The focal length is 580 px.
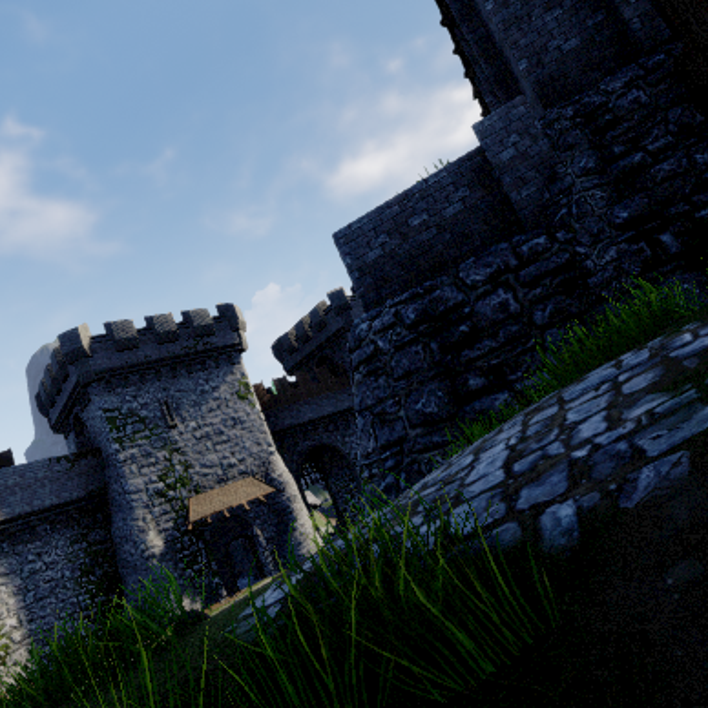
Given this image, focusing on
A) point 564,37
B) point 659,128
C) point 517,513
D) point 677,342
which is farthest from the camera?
point 564,37

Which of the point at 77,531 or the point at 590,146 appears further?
the point at 77,531

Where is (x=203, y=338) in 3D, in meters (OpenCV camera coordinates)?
(-9.84, -1.02, 37.47)

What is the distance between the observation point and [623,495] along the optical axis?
7.48 ft

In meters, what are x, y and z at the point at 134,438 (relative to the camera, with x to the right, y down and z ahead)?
(-12.64, 4.84, 33.03)

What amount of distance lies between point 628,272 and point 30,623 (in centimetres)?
3072

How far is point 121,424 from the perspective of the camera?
32947 mm

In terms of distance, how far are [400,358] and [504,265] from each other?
2.36m

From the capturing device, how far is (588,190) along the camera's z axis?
9.65m

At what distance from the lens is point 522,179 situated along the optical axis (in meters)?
10.2

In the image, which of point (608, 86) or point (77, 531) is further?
point (77, 531)

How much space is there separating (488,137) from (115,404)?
1130 inches

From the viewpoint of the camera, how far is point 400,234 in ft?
37.1

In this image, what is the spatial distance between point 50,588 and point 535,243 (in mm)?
29873

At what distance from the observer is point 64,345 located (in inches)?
1282

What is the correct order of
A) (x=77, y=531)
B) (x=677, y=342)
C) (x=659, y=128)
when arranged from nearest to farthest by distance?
(x=677, y=342) < (x=659, y=128) < (x=77, y=531)

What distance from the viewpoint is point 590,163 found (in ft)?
32.1

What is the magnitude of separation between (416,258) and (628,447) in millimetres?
8851

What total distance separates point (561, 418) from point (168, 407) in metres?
33.6

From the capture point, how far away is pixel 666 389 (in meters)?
3.01

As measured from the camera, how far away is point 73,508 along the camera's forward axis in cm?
3115

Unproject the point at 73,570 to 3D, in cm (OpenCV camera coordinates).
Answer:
(-1471, 1130, 3024)
